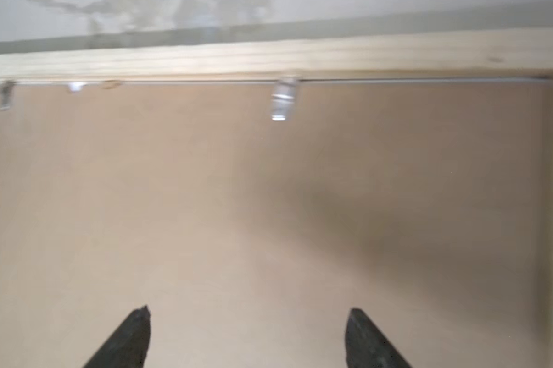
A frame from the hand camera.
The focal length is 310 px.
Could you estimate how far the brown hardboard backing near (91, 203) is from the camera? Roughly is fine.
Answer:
20 cm.
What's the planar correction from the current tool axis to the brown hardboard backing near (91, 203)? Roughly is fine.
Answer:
Left 10 cm, then down 3 cm.
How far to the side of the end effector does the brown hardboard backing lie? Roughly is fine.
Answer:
Left 10 cm.
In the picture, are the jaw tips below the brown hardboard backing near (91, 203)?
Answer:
Yes.
